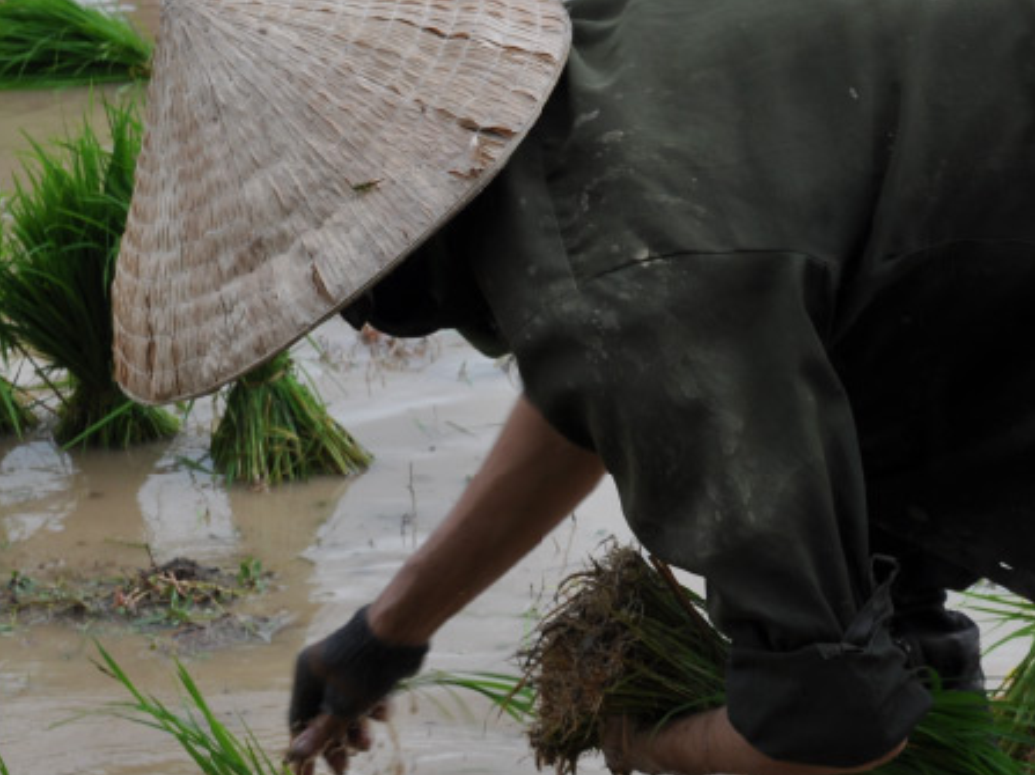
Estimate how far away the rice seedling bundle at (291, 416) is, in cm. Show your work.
Edge pixels: (209, 455), (370, 456)
Actual size ≈ 31.6 cm
Size in the image = √((370 - 209)² + (456 - 455)²) = 161 px
Focal length ≈ 2160 px
Distance = focal length × actual size / size in the image = 2160 × 31.6 / 161 = 424.0 cm
